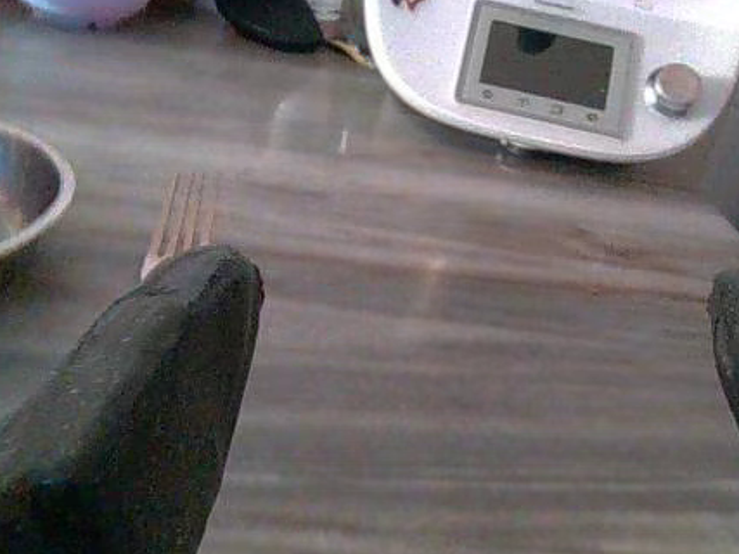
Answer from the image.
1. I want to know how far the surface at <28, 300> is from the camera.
0.25 meters
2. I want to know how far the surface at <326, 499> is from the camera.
0.20 meters
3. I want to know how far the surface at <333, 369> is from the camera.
0.25 meters
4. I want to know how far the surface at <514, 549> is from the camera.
0.19 meters
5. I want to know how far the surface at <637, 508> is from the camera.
0.21 meters
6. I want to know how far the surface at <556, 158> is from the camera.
0.52 meters
